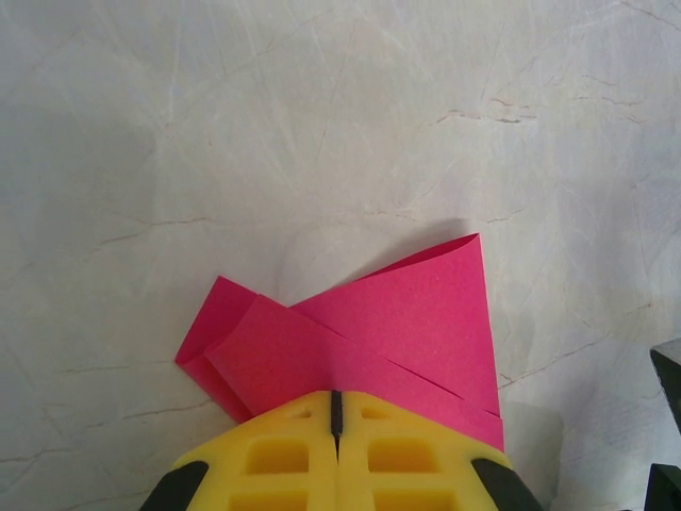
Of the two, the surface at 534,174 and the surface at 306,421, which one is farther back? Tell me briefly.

The surface at 534,174 is more distant.

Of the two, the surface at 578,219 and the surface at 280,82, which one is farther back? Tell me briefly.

The surface at 578,219 is more distant.

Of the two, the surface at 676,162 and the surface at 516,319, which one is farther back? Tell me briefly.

The surface at 676,162 is more distant.

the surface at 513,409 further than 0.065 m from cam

Yes.

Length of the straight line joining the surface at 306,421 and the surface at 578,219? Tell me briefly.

roughly 0.117 m

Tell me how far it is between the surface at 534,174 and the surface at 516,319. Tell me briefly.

0.045 m

